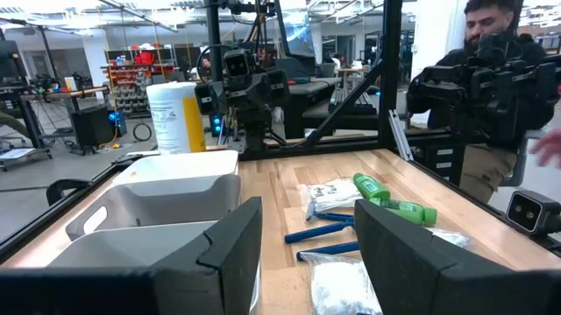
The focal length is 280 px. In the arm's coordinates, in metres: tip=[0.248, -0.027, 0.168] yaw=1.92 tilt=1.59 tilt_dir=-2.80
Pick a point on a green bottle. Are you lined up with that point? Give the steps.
Green bottle: at (412, 211)
Going straight down, the gripper lands: below the picture
Offset right in the picture ≈ 0.154 m
Offset up in the picture ≈ 0.233 m
Picture right, in the arm's axes = (cos(yaw), sin(yaw)) = (cos(1.92), sin(1.92)) = (-0.342, 0.940)
Picture up, in the arm's axes = (-sin(yaw), cos(yaw)) = (-0.940, -0.342)
Move = offset right * picture right + offset up * picture up = 0.154 * (-0.342, 0.940) + 0.233 * (-0.940, -0.342) = (-0.272, 0.065) m
New position = tip + move = (0.248, -0.027) + (-0.272, 0.065) = (-0.024, 0.038) m
Distance to move = sqrt((-0.272)^2 + 0.065^2) = 0.280 m
Lined up (within 0.02 m)? 0.280 >= 0.02, so no
